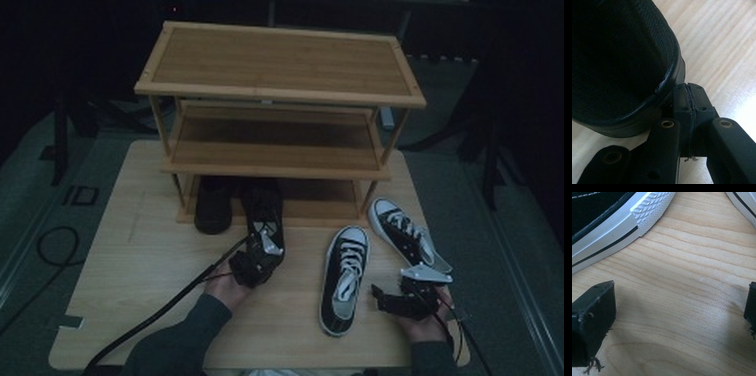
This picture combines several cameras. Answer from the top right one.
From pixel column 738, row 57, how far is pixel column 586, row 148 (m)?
About 0.133 meters apart.
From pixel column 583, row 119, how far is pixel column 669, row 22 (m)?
About 0.102 meters apart.
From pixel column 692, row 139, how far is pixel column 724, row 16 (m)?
About 0.113 meters apart.
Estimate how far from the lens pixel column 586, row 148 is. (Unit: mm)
119 millimeters, roughly.
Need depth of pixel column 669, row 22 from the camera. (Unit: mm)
Somewhere near 142 millimeters.
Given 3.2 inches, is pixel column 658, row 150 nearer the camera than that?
Yes.
